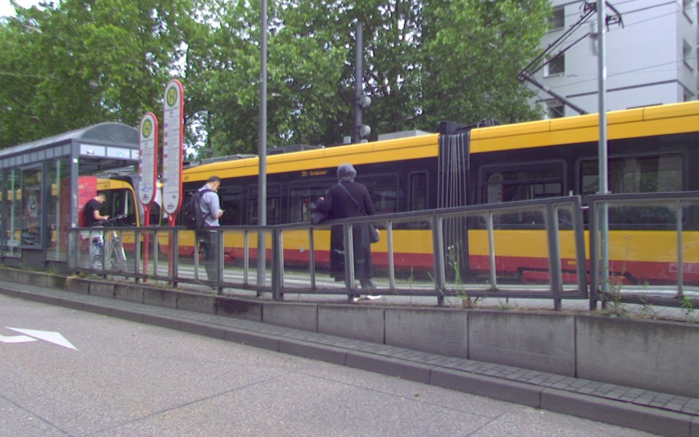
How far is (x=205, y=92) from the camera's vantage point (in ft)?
126

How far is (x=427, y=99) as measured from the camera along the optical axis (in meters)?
31.2

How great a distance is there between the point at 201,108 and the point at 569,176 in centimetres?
2974

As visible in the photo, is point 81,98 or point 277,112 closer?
point 277,112

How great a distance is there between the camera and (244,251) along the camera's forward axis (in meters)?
7.66

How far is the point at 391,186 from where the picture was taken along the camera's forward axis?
15632 millimetres

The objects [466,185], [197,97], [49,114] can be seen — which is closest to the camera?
[466,185]

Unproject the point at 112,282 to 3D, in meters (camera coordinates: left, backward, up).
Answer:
(4.20, -10.16, -1.10)

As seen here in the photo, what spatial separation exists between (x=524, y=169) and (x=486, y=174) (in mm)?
824

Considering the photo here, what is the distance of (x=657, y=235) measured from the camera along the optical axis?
946 cm

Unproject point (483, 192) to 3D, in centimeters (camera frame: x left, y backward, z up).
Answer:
(-280, -1181, 54)

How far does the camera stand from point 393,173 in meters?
13.3

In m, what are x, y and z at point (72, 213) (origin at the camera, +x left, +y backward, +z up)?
(5.64, -11.66, 0.11)

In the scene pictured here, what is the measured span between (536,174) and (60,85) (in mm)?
30609

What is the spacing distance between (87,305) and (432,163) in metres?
7.44

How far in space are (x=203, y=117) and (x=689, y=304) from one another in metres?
40.6

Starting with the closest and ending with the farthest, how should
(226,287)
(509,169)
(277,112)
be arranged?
(226,287) → (509,169) → (277,112)

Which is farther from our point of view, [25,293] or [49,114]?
[49,114]

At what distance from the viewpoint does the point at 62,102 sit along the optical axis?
109 feet

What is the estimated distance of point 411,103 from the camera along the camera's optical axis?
27153mm

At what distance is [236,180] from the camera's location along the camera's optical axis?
1739 centimetres

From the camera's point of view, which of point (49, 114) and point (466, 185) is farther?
point (49, 114)

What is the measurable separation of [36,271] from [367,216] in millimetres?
9619
